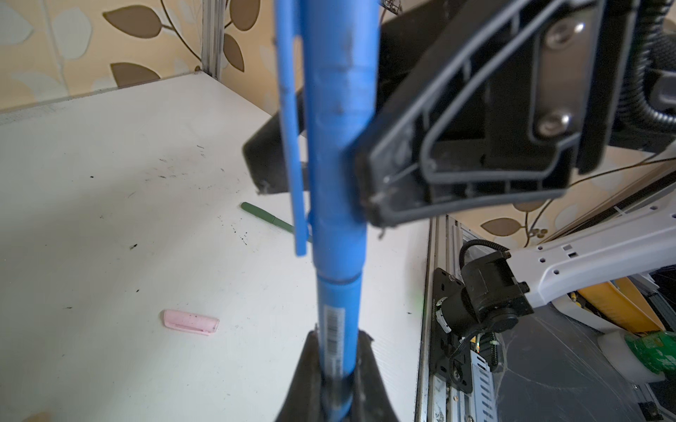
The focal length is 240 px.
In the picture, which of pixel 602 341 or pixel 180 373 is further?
pixel 602 341

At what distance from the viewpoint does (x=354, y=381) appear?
70mm

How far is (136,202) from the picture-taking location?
1.107 feet

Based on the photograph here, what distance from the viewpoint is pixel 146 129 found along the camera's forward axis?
1.401ft

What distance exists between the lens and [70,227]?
28.7 cm

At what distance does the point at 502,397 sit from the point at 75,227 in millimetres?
643

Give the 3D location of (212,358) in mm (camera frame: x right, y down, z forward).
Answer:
(-141, 156, 263)

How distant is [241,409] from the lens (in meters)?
0.247

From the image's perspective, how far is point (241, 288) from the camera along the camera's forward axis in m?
0.321

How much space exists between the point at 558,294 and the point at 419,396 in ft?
0.732

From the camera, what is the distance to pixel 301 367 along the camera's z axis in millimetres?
72

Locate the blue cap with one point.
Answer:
(340,146)

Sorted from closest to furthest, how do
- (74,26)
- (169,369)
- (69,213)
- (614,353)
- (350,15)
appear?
(350,15) < (169,369) < (69,213) < (74,26) < (614,353)

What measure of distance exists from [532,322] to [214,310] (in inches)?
24.78

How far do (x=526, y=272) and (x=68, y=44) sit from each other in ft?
2.563

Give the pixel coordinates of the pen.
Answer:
(338, 310)

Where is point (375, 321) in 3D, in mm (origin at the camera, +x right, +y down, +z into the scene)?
(59, 164, 372)

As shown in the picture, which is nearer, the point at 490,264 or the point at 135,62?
the point at 490,264

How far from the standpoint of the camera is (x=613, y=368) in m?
0.529
